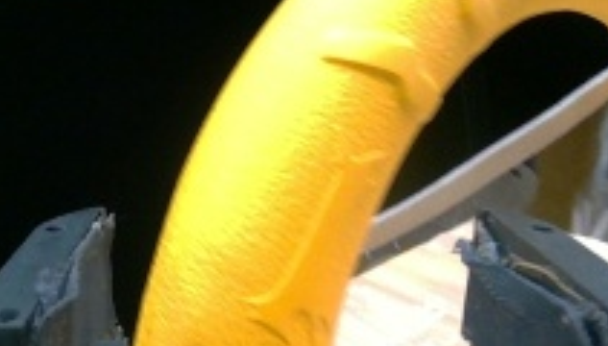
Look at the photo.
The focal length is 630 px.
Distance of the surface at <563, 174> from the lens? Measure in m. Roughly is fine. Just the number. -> 0.26
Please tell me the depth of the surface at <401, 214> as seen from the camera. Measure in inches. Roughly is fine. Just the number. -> 8
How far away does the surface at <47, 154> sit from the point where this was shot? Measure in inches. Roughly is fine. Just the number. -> 41
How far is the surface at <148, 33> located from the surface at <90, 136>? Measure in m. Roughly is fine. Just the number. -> 0.21
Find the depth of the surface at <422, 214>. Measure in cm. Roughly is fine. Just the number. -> 22
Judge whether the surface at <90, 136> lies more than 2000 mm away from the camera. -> nope
